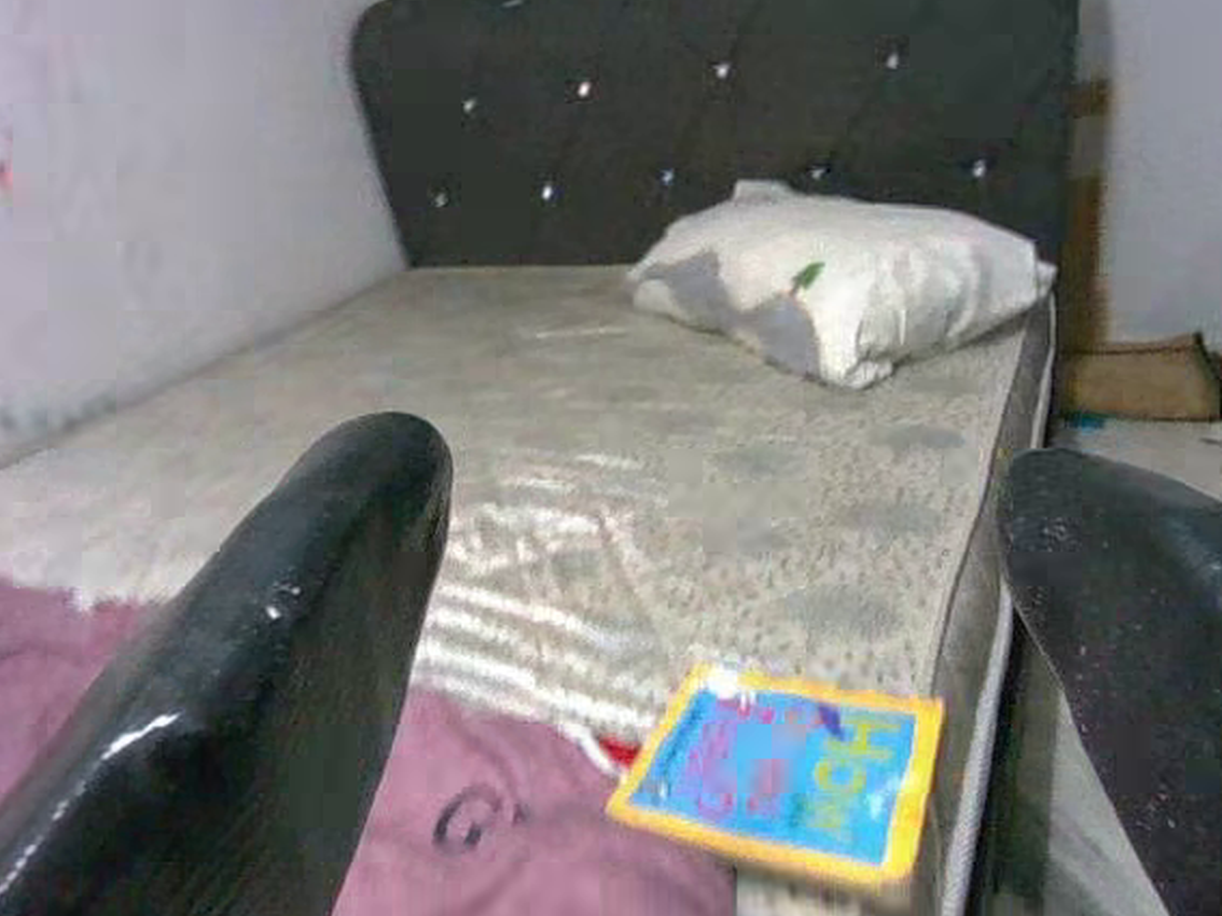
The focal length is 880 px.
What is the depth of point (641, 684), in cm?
66.5
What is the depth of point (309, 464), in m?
0.084
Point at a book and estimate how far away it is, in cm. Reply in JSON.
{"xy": [804, 768], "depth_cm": 55.6}
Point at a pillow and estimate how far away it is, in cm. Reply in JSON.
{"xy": [850, 285], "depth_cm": 110.3}
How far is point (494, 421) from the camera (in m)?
1.150
